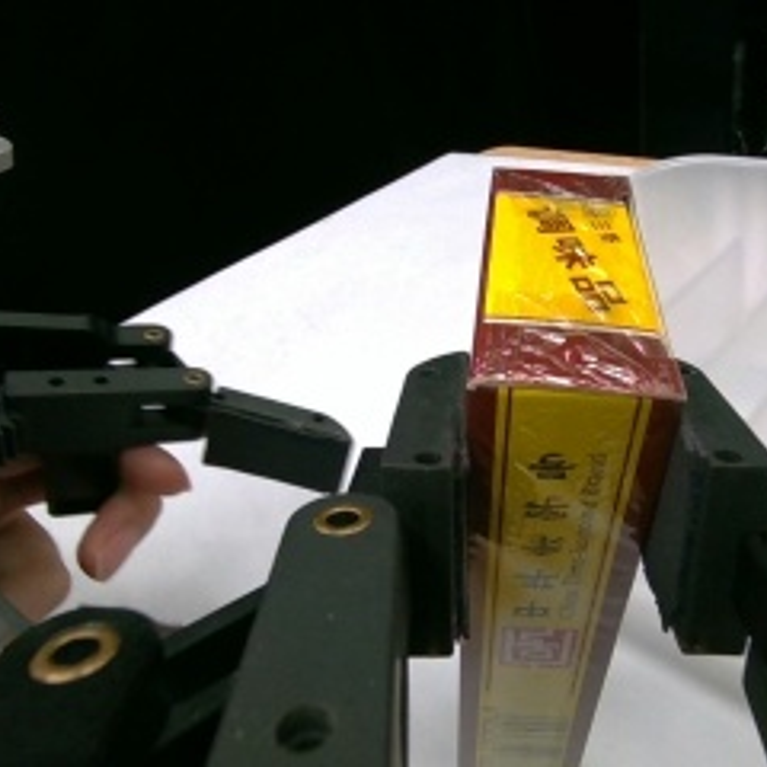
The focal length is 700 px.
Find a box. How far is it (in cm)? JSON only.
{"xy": [576, 394], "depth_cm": 8.1}
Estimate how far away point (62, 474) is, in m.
0.19
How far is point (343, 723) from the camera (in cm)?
4.8
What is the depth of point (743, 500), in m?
0.08
